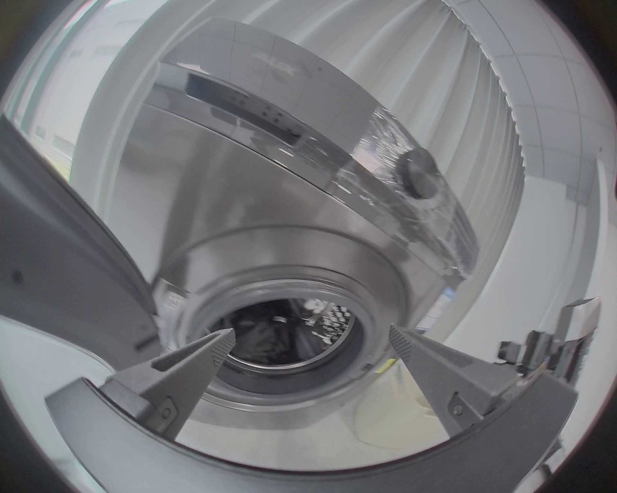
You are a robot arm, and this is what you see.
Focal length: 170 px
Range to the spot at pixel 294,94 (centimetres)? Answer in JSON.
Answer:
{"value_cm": 11.1}
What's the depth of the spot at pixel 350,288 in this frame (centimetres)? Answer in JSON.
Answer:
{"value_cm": 21.3}
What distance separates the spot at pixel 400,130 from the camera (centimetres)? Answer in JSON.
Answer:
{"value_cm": 15.0}
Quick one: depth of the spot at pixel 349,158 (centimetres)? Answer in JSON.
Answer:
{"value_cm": 14.0}
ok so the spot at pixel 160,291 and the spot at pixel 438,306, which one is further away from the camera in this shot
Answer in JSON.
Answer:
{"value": "spot at pixel 438,306"}
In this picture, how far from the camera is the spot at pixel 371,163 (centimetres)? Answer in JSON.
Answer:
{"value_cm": 14.6}
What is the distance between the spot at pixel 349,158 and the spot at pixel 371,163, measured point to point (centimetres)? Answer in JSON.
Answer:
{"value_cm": 2.4}
